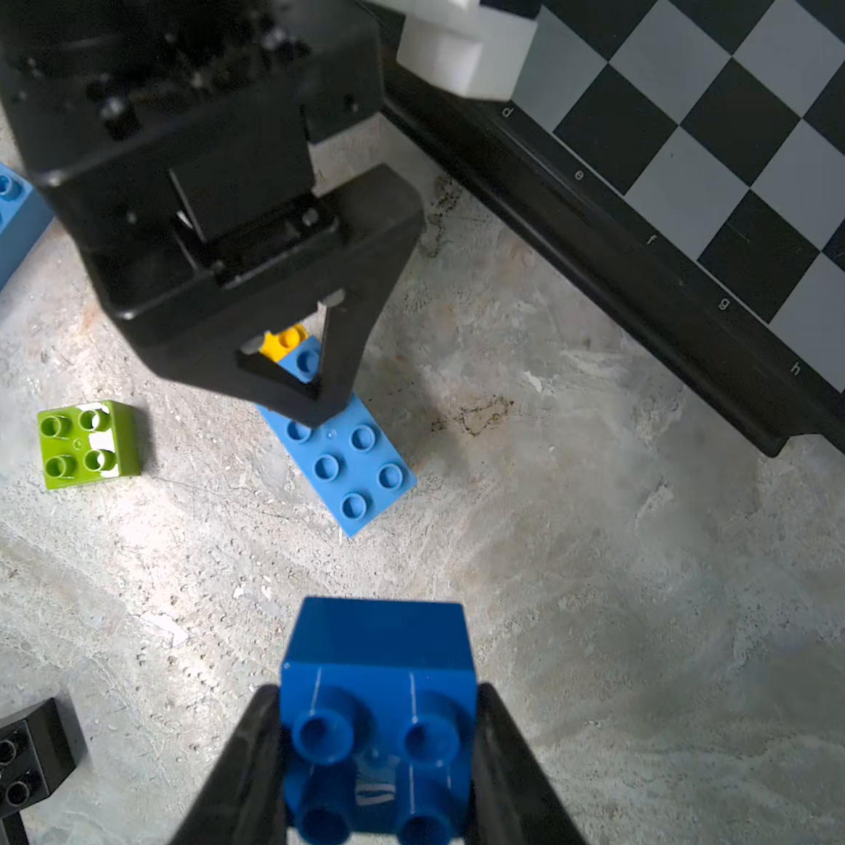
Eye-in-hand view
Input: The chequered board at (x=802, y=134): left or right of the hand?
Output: Right.
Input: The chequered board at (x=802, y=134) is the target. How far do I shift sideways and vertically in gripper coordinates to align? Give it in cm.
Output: Right by 18.6 cm and up by 10.0 cm.
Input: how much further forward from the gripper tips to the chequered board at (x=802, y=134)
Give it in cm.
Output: 18.3 cm.
